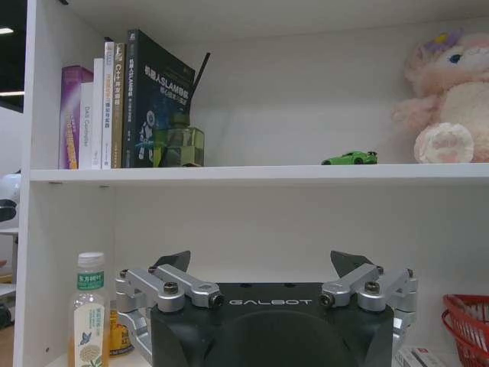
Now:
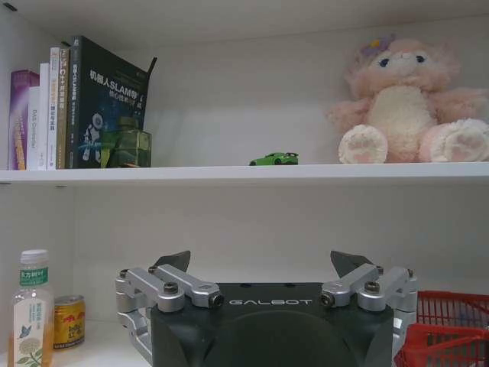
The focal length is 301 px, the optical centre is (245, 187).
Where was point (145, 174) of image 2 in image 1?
[217, 174]
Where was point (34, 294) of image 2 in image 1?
[91, 299]
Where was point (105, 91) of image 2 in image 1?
[157, 87]
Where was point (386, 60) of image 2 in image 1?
[458, 56]
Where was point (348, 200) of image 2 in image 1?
[406, 201]
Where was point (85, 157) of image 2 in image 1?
[140, 156]
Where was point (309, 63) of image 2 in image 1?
[364, 59]
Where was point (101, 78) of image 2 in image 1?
[154, 74]
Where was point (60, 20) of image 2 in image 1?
[110, 14]
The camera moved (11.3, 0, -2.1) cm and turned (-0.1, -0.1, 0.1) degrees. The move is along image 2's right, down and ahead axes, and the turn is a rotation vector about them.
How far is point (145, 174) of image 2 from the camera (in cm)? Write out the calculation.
Match in image 1: (217, 174)
Lens distortion: small
Corrected for the turn = (217, 174) rotated by (0.1, 0.1, -0.1) degrees = (218, 174)
Disparity in x = 218 − 145 = 73 px
Pixels from centre = 218 − 245 = -27 px
Depth = (focal length × move right − pixels from centre × move ahead) / disparity = (301 × 11.3 − (-27) × (-2.1)) / 73 = (3401.3 − 56.7) / 73 = 3344.6 / 73 = 45.8 cm
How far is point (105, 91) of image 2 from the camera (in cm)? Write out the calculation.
Match in image 1: (157, 87)
Lens distortion: small
Corrected for the turn = (157, 87) rotated by (0.1, 0.1, -0.1) degrees = (157, 87)
Disparity in x = 157 − 105 = 52 px
Pixels from centre = 157 − 245 = -88 px
Depth = (focal length × move right − pixels from centre × move ahead) / disparity = (301 × 11.3 − (-88) × (-2.1)) / 52 = (3401.3 − 184.8) / 52 = 3216.5 / 52 = 61.9 cm
